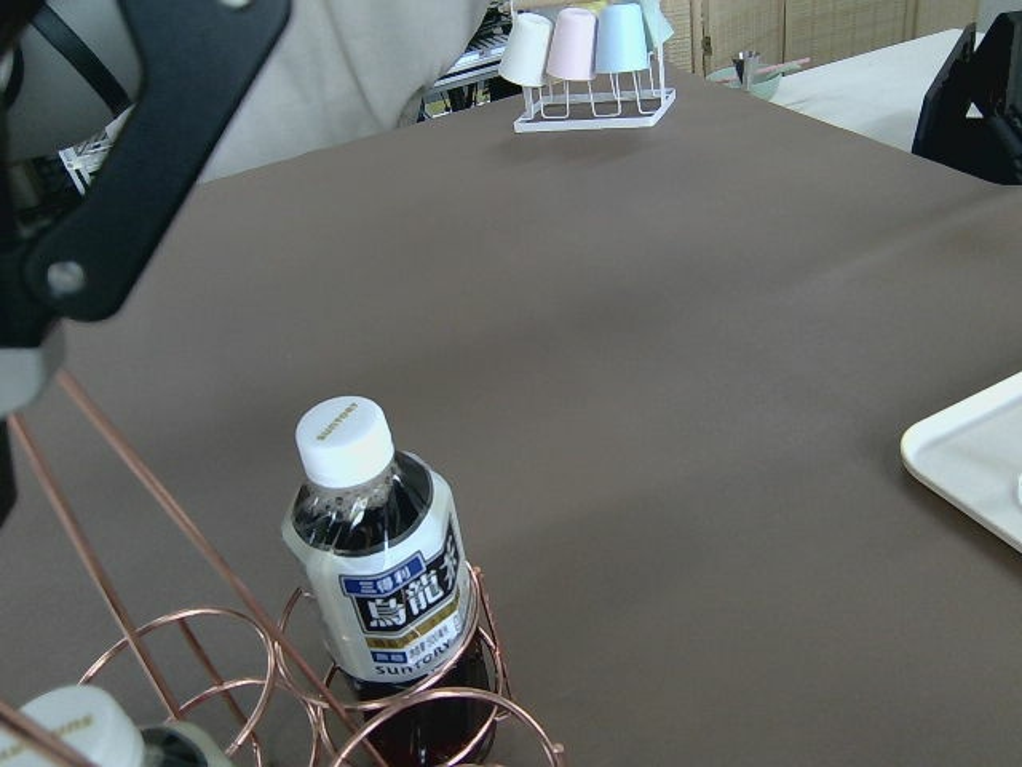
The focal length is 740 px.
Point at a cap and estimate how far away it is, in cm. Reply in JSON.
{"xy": [345, 446], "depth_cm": 23.8}
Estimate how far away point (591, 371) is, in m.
0.61
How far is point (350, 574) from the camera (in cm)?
25.1
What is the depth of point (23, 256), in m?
0.12
